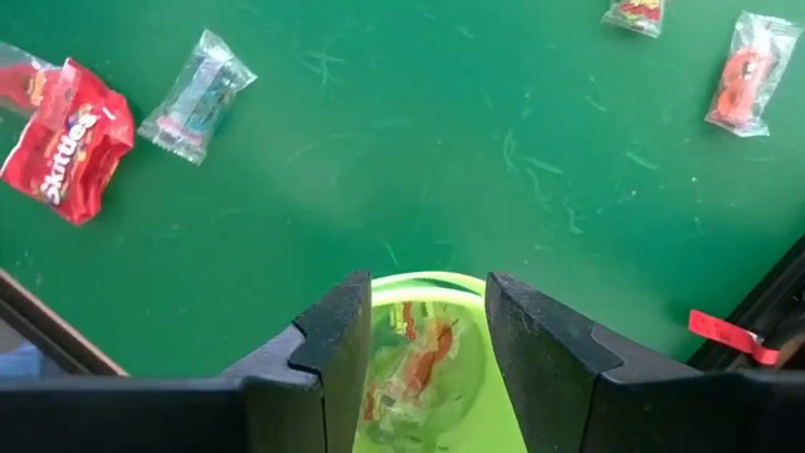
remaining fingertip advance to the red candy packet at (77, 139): 142 millimeters
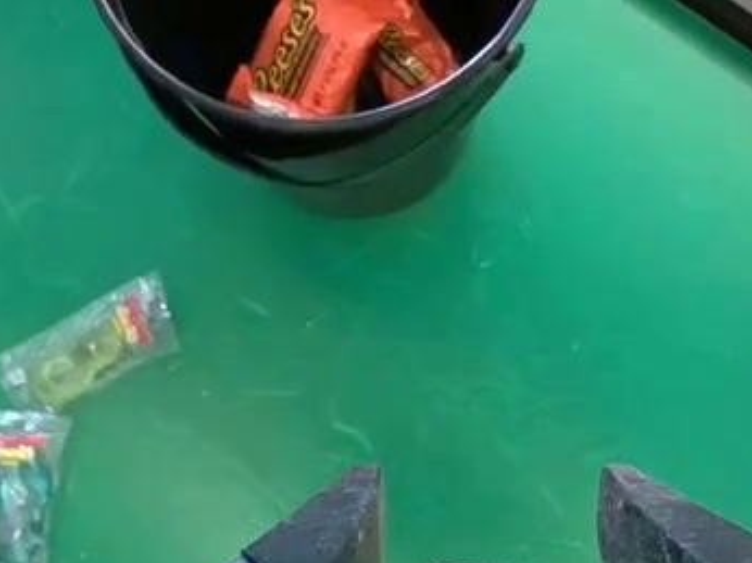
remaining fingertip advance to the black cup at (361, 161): 140 millimeters
